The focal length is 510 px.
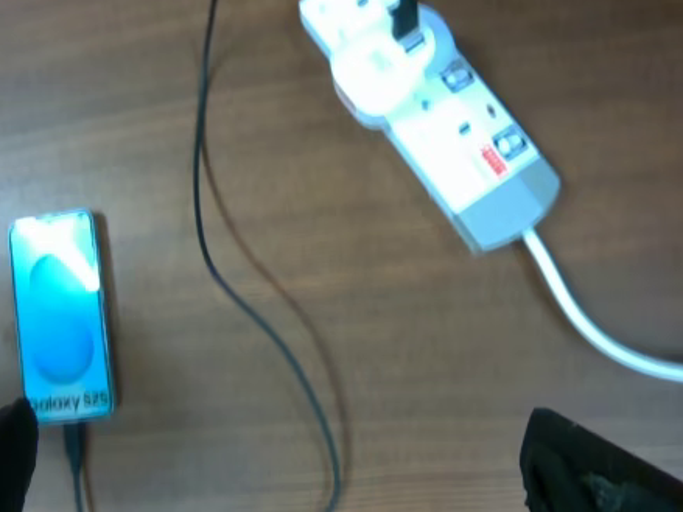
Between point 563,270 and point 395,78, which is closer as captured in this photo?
point 395,78

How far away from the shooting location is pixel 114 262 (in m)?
0.348

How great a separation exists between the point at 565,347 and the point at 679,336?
0.219 ft

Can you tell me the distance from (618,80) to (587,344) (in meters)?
0.174

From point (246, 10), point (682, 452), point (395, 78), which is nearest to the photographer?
point (395, 78)

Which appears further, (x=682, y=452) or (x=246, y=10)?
(x=246, y=10)

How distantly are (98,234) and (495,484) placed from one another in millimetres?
316

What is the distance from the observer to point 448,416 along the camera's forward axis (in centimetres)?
33.5

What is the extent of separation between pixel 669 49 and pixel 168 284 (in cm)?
36.8

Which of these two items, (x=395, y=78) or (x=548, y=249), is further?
(x=548, y=249)

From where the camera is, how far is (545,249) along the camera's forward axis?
12.93 inches

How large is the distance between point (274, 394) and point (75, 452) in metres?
0.148

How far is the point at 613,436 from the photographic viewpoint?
332 mm

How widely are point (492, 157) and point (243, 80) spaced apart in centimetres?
18.0

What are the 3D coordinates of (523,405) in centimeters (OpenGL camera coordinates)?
(11.3, -9.4, -33.5)

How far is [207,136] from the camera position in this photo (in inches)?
13.96

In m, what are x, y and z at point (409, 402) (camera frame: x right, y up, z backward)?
(0.043, -0.094, -0.336)

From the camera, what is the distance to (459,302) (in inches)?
13.41

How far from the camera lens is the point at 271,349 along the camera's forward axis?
1.118 ft

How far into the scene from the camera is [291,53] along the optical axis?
35.8 centimetres

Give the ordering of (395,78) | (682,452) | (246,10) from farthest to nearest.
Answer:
(246,10)
(682,452)
(395,78)

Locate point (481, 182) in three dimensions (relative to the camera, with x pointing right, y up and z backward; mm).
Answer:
(84, 45, -321)

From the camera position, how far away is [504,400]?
0.335m
